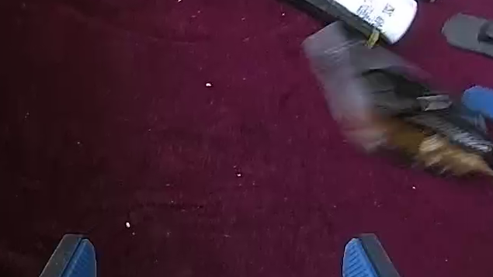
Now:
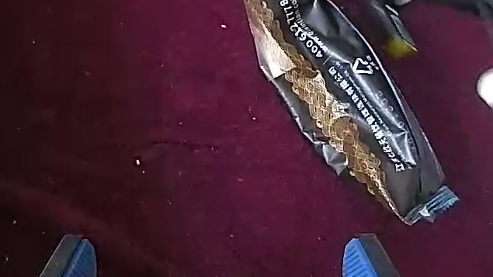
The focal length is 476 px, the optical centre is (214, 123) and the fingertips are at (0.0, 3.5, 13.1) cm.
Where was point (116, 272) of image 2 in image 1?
out of view
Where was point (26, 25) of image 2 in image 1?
[18, 97]
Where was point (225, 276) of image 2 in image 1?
out of view
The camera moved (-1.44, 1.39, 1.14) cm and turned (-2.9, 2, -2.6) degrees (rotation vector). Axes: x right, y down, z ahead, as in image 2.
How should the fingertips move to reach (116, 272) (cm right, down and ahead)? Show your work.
Match in image 1: out of view, so can't triangulate
Depth ~ 14.1 cm
Right of the camera ~ -3.1 cm
Down from the camera ~ 4.6 cm
From the fingertips = (right, down, depth) - fingertips = (-3.1, 4.6, 14.1) - (0.0, 3.5, 13.1) = (-3.1, 1.1, 1.0) cm
Between the fingers? maybe
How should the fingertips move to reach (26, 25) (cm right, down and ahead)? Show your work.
Match in image 1: (18, 97)
Lens distortion: too large to triangulate
Depth ~ 17.3 cm
Right of the camera ~ -7.4 cm
Down from the camera ~ -3.9 cm
From the fingertips = (right, down, depth) - fingertips = (-7.4, -3.9, 17.3) - (0.0, 3.5, 13.1) = (-7.4, -7.4, 4.2) cm
Between the fingers? no
